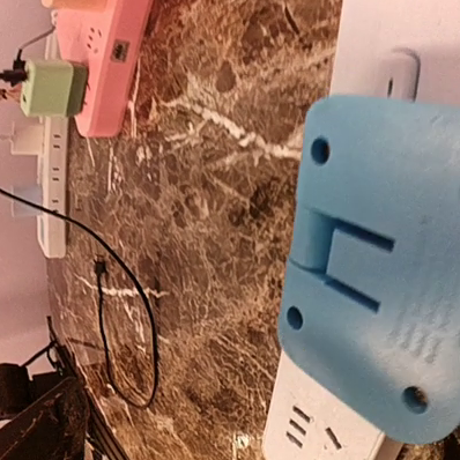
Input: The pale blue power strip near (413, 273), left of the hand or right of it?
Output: Right
